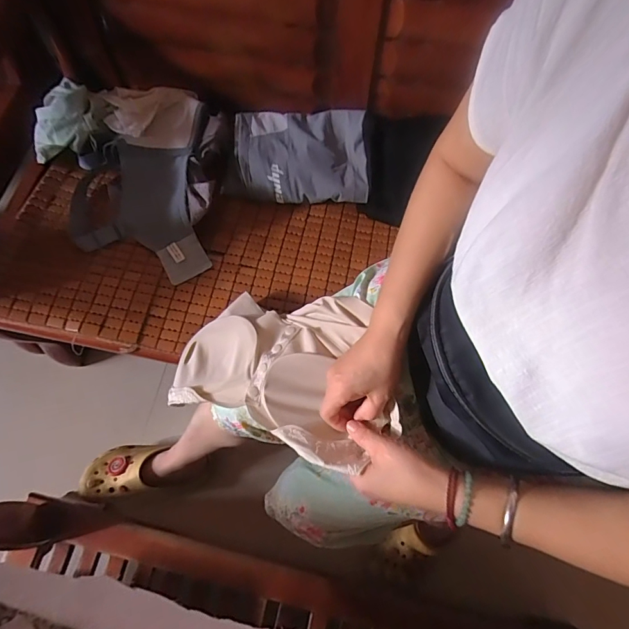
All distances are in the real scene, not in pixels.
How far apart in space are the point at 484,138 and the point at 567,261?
0.127 metres

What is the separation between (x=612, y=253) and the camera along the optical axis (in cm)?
23.8

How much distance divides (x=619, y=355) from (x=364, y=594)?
0.642 meters

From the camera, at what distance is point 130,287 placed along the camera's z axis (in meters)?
0.613

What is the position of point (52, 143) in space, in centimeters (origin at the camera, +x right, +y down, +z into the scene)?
(-44.9, -29.4, 67.4)

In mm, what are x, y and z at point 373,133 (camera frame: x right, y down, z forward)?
(105, -322, 696)

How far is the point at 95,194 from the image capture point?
682 millimetres

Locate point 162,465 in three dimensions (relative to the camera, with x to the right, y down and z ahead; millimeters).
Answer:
(-291, 289, 753)

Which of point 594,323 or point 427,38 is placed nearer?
point 594,323

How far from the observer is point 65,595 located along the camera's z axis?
1.190ft

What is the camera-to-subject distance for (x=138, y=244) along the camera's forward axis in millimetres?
632

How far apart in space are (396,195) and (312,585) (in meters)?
0.689

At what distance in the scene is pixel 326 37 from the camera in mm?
616

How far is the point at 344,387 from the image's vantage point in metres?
0.403

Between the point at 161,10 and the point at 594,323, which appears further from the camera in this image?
the point at 161,10

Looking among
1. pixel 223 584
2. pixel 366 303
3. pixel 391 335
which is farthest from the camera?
pixel 223 584

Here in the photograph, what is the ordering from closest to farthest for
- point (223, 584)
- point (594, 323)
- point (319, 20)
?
point (594, 323)
point (319, 20)
point (223, 584)

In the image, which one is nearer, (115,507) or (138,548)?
(138,548)

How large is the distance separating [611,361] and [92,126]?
0.795 meters

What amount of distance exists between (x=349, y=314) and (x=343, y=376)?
0.091m

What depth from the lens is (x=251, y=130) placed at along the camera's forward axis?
706mm

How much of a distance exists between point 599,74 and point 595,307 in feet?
0.451

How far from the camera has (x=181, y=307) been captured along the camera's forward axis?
611 mm
